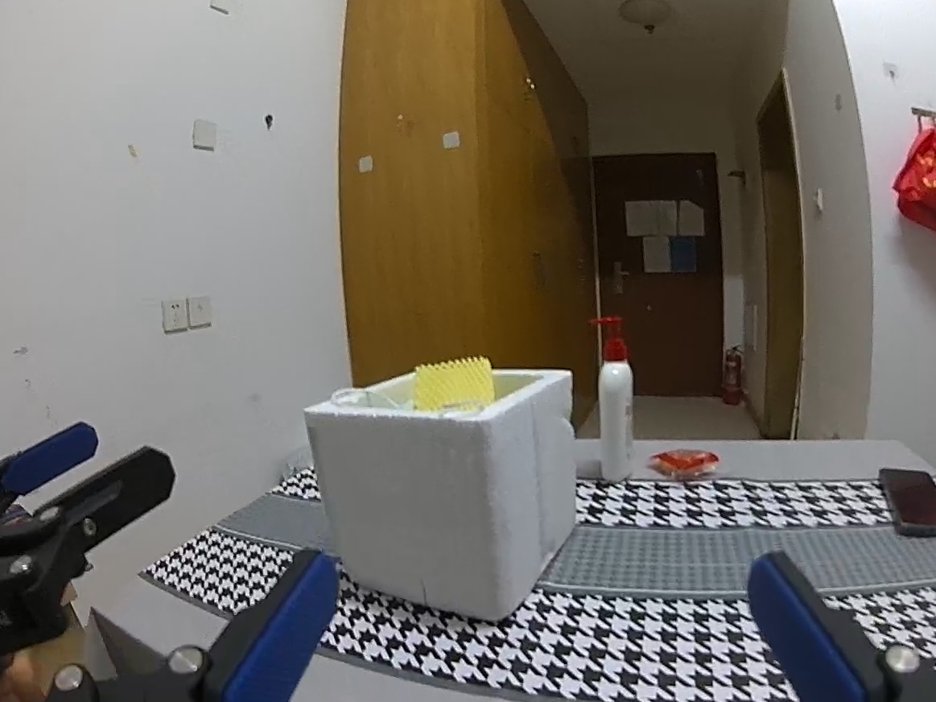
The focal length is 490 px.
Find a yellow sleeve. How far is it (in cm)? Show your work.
Pixel: (453, 386)
Edge pixels: (413, 390), (493, 380)
Apparent size = sqrt((493 - 413)^2 + (390 - 380)^2) = 81 px
Actual size: about 7.4 cm
Distance from the camera = focal length * actual size / apparent size = 490 * 7.4 / 81 = 44.8 cm
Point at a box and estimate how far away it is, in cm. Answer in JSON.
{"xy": [444, 500], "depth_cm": 33.2}
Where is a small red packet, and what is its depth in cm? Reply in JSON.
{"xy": [684, 463], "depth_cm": 59.6}
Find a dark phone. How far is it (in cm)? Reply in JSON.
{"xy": [917, 500], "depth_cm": 43.5}
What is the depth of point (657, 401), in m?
3.987
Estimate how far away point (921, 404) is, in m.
1.243
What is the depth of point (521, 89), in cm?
193.6
